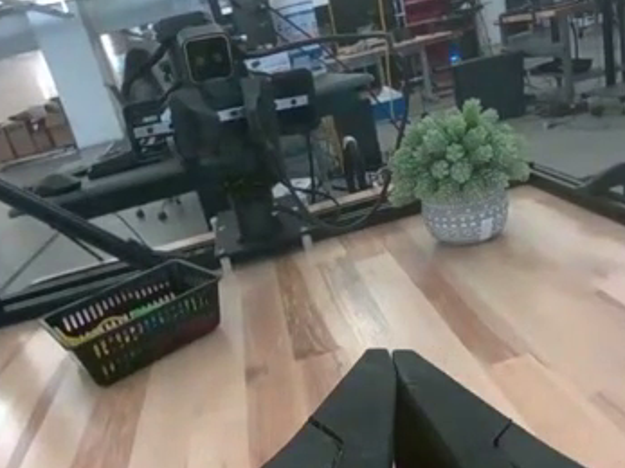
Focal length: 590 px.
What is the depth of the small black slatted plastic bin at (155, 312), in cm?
52.9
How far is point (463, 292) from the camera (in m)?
0.541
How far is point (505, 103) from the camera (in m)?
3.921
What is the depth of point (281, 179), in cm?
71.9
